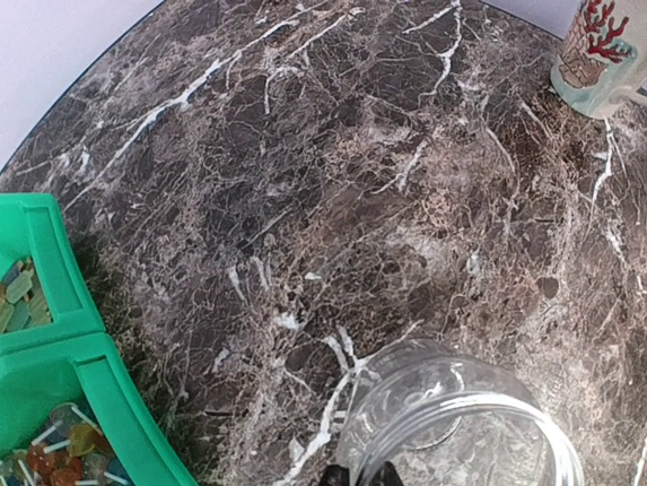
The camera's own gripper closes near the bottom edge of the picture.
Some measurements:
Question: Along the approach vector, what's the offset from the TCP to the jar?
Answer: approximately 75 millimetres

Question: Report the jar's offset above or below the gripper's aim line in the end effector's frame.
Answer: 106 millimetres down

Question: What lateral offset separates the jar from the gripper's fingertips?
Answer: 81 millimetres to the right

